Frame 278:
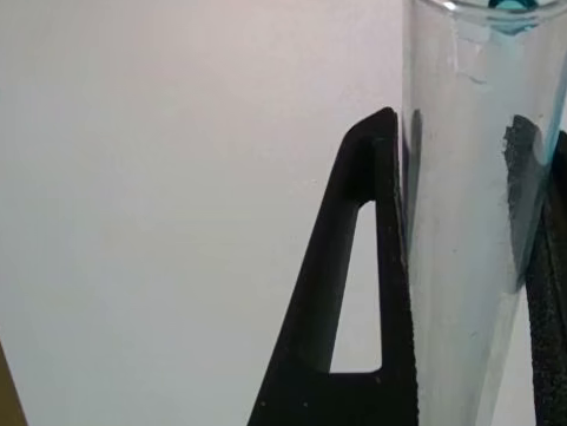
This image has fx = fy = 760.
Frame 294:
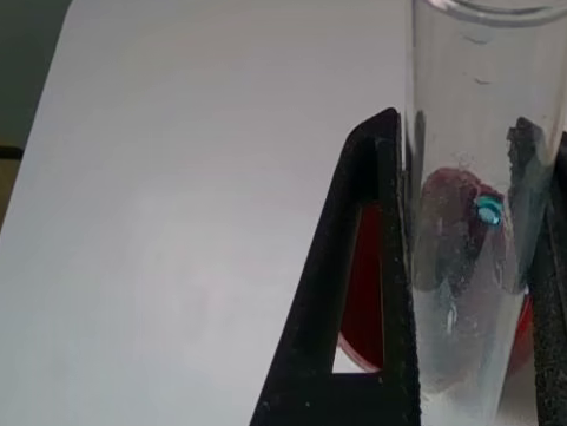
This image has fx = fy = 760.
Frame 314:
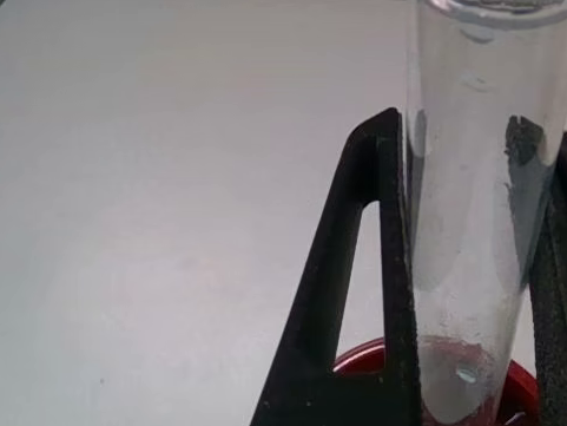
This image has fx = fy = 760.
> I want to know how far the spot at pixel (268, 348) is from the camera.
about 313 mm
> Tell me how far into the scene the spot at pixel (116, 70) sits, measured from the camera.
about 382 mm
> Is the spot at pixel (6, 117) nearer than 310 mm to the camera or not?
no
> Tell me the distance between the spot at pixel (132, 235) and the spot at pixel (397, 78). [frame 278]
about 176 mm
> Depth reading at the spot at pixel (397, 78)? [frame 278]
about 303 mm
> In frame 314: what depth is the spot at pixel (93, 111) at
about 379 mm
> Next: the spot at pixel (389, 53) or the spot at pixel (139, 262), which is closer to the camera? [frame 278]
the spot at pixel (389, 53)
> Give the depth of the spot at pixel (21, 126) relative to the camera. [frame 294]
about 1002 mm
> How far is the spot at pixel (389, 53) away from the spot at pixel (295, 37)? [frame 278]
about 46 mm
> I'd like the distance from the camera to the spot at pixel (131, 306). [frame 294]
about 433 mm
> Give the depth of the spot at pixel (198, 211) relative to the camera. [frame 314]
about 343 mm
